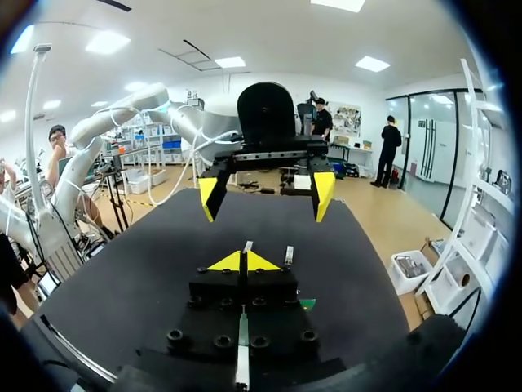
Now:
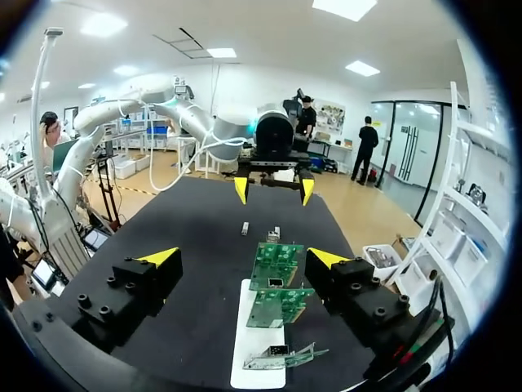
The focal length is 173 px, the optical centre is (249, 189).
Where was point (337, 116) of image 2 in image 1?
[353, 117]
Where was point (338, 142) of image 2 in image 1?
[357, 145]
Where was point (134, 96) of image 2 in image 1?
[125, 104]
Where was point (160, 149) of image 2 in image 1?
[177, 164]
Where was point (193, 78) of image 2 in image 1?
[205, 91]
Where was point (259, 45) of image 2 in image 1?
[266, 51]
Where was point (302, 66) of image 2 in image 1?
[312, 69]
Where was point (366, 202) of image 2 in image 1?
[391, 205]
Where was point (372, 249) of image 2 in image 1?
[401, 257]
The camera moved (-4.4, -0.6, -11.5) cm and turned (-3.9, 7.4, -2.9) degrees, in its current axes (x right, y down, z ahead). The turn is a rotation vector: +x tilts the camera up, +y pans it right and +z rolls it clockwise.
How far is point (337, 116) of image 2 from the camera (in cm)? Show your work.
In image 1: (353, 117)
Lens distortion: too large to triangulate
Depth by eye ≈ 378.1 cm
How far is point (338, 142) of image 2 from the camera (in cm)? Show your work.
In image 1: (357, 145)
Lens distortion: too large to triangulate
Depth by eye ≈ 403.8 cm
